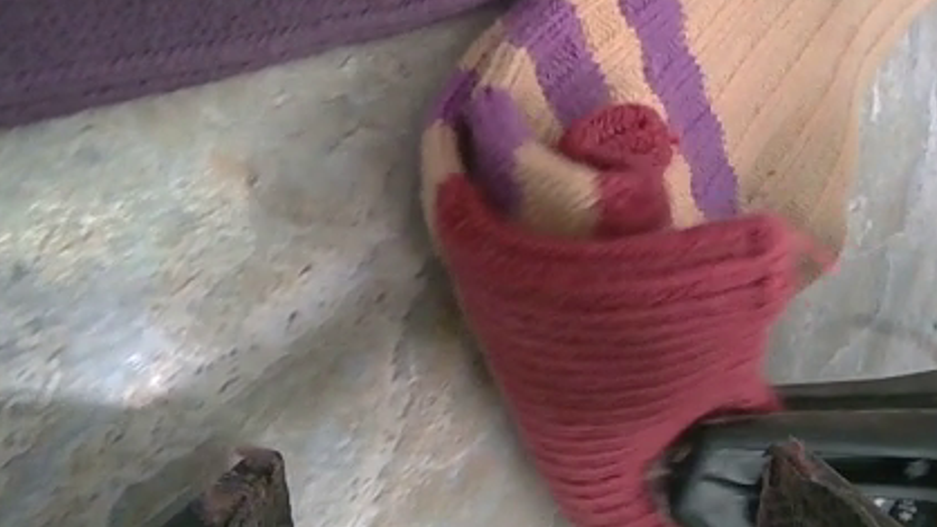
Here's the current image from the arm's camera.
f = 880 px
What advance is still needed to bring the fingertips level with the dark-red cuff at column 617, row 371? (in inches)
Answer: 0.6 inches
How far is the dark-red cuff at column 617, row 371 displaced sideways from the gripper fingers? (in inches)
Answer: 0.4 inches right
